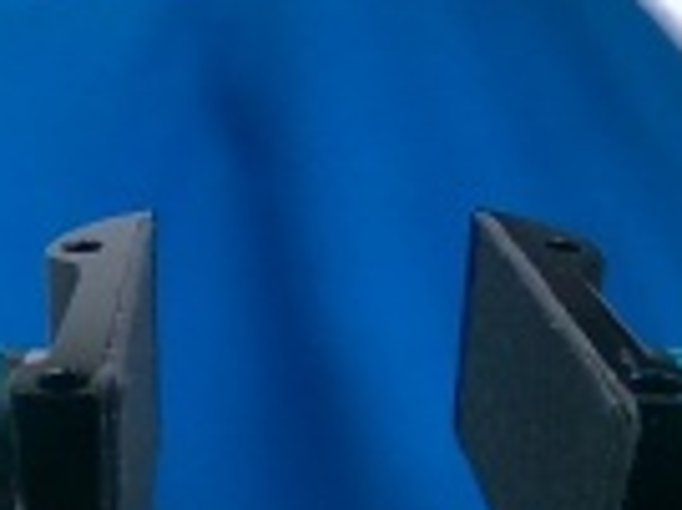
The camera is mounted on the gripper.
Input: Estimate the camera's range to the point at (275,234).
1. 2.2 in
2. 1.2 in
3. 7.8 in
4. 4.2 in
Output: 3.
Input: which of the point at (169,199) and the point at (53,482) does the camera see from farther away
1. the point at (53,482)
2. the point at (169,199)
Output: 2.
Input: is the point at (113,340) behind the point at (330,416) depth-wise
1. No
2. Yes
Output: 1.
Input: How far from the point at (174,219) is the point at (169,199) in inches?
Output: 0.2 in.
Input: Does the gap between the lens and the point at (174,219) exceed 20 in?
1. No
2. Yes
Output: 1.
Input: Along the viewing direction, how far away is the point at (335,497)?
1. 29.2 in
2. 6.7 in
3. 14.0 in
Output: 2.
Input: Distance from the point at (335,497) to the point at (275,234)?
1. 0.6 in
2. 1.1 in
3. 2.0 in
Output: 3.
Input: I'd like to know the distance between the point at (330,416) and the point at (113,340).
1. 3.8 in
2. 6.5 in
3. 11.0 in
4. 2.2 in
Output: 1.
